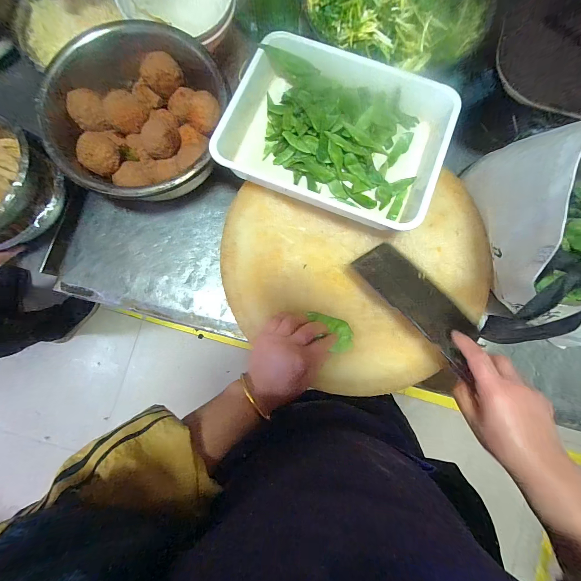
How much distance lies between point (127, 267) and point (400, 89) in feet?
1.741

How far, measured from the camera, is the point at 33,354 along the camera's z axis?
112.3 cm

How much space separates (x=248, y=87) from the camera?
0.427m

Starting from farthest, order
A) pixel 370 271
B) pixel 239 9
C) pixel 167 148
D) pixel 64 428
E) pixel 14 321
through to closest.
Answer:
1. pixel 64 428
2. pixel 14 321
3. pixel 239 9
4. pixel 167 148
5. pixel 370 271

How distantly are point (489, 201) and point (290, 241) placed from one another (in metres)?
0.288

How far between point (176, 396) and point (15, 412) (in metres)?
0.693

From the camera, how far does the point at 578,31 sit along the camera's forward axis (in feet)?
1.262

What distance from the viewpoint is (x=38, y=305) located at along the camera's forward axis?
1091mm

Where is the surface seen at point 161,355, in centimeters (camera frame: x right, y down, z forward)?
(-57.3, 29.0, 125.9)

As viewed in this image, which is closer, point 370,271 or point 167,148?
point 370,271

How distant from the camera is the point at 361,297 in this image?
44.1 centimetres

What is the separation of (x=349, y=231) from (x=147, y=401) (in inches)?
47.54

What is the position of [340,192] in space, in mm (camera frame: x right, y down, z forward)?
(76, -150, 432)

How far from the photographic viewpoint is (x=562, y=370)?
48.4cm

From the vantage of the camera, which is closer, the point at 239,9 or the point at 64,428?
the point at 239,9

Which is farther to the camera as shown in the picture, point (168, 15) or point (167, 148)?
point (168, 15)

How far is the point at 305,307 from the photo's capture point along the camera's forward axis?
0.440 metres

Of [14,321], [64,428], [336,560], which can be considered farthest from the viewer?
[64,428]

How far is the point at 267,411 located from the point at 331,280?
21.2cm

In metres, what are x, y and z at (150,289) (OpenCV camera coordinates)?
(-0.239, -0.001, 0.485)

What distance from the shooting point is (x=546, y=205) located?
29.8 cm

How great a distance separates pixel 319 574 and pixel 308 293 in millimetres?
315

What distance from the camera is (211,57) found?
0.429m
